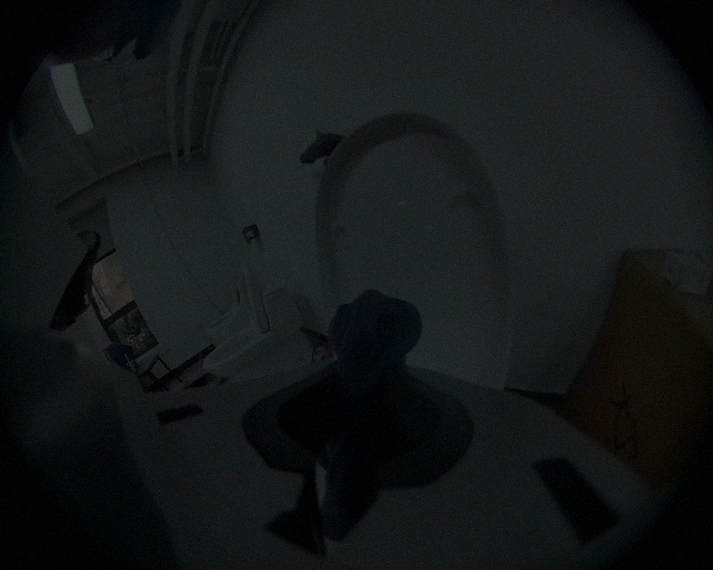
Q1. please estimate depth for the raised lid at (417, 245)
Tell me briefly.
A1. 28.1 centimetres from the camera.

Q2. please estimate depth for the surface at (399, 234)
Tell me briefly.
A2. 29.5 centimetres.

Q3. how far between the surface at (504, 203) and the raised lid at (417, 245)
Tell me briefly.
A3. Roughly 26.9 centimetres.

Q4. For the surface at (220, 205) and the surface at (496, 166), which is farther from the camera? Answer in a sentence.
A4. The surface at (220, 205) sits farther back.

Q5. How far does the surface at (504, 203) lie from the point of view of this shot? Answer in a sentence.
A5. It's about 30.3 centimetres away.

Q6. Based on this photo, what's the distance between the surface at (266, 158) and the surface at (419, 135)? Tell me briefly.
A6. About 95.2 centimetres.

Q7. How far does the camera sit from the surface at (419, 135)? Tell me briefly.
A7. Approximately 20.9 centimetres.

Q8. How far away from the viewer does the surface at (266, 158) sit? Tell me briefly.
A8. Somewhere near 75.4 centimetres.

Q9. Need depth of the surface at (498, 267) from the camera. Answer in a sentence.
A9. I'd estimate 19.9 centimetres.

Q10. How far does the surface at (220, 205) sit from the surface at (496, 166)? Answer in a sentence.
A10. It's about 276.3 centimetres.

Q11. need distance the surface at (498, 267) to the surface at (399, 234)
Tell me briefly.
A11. roughly 17.1 centimetres

